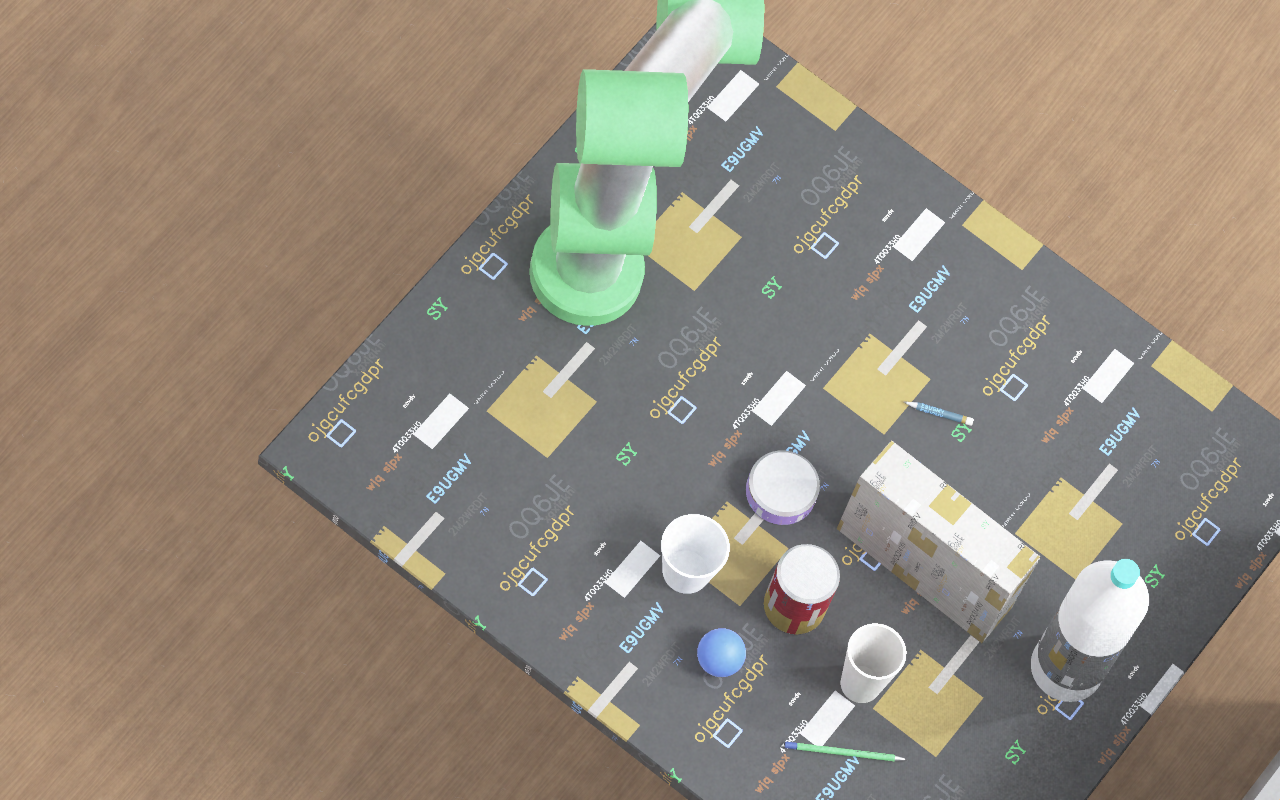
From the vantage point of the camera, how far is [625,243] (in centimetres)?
507.8

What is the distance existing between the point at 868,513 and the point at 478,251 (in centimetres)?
58.7

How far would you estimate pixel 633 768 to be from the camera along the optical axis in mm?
5672

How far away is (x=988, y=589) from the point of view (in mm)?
5024

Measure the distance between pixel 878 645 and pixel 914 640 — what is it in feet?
0.30

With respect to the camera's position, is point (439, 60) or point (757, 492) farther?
point (439, 60)

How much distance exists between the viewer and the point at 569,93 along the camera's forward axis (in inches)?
238.51

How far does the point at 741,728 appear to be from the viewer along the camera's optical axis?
5.06 metres

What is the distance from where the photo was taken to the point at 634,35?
610.8 cm

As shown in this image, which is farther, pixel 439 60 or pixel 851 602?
pixel 439 60

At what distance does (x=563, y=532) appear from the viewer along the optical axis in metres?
5.13

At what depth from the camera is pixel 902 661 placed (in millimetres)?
5004

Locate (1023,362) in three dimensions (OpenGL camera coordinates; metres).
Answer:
(0.468, 0.046, -5.300)

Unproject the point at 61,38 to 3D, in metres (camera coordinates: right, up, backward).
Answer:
(-0.798, 0.498, -5.994)

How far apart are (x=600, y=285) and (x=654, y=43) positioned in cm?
38.5

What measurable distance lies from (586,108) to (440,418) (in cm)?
54.1

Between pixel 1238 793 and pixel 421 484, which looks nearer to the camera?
pixel 421 484
